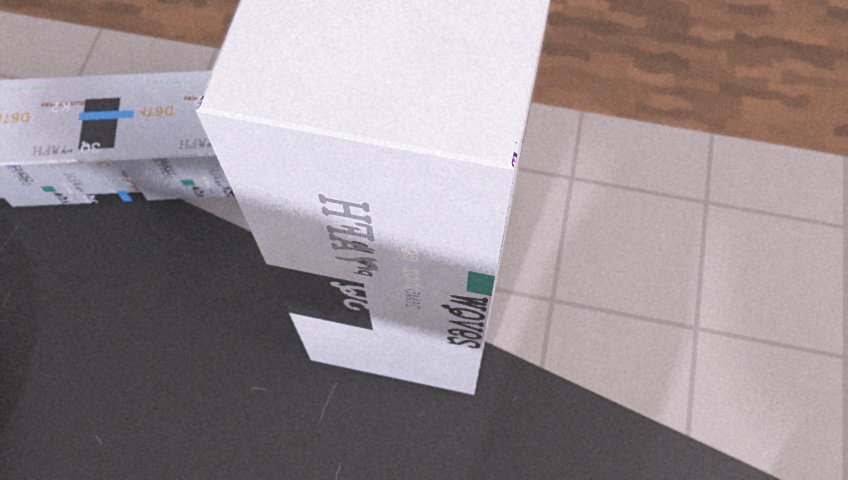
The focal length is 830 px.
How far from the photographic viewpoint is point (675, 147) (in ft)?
1.17

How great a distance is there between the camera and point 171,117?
325 millimetres

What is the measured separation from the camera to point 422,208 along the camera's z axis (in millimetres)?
180

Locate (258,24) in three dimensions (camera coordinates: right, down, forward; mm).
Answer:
(-34, -45, 172)

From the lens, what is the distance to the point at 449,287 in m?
0.22

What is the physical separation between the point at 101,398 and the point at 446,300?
16.0 cm

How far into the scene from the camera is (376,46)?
169mm

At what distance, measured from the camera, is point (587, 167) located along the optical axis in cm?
35.4

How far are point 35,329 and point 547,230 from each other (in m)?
0.21

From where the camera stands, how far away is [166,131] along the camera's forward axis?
32.2 centimetres

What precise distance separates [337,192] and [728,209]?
218mm

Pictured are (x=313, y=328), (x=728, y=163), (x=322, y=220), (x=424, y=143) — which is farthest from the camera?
(x=728, y=163)

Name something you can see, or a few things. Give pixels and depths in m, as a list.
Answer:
- box (379, 167): 0.168 m

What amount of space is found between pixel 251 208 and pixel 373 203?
3.5 centimetres

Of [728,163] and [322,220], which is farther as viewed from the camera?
[728,163]

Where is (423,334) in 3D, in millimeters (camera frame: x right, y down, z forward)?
(0, 30, 259)

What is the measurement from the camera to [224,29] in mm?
1518

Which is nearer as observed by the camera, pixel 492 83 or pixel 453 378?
pixel 492 83
